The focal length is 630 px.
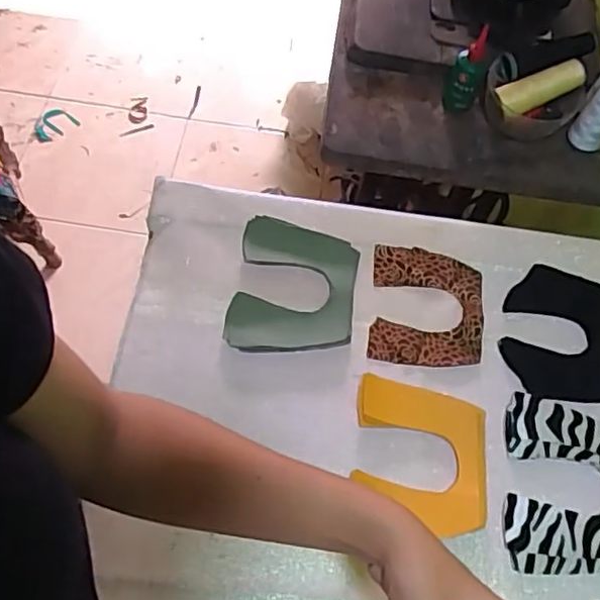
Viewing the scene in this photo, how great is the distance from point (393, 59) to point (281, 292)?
410mm

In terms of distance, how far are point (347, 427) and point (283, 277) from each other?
181 millimetres

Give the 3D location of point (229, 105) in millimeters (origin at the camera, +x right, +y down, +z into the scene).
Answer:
(-212, -585, 1888)

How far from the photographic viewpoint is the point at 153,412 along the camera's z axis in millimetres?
405

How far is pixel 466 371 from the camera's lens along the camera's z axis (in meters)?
0.674

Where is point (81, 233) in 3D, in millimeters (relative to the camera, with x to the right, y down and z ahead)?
(-558, -169, 1600)

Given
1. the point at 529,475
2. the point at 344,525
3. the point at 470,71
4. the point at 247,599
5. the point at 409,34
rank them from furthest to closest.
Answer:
the point at 409,34
the point at 470,71
the point at 529,475
the point at 247,599
the point at 344,525

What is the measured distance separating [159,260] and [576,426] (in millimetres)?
477

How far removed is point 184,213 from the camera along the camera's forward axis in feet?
2.456

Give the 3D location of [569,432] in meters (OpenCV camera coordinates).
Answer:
(0.271, 0.134, 0.642)

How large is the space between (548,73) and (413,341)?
1.332 feet

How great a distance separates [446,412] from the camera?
641 mm

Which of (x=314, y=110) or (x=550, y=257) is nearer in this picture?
(x=550, y=257)

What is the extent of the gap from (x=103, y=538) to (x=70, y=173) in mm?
1328

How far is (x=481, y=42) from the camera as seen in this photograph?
796 mm

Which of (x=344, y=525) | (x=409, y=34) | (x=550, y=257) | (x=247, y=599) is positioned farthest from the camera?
(x=409, y=34)

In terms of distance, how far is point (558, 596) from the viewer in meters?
0.573

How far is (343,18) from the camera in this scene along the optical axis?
905 millimetres

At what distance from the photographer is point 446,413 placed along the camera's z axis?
0.640 metres

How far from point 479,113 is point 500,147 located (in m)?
0.056

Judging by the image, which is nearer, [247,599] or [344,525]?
[344,525]

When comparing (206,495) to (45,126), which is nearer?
(206,495)

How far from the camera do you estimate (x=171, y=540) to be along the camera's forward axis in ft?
1.876
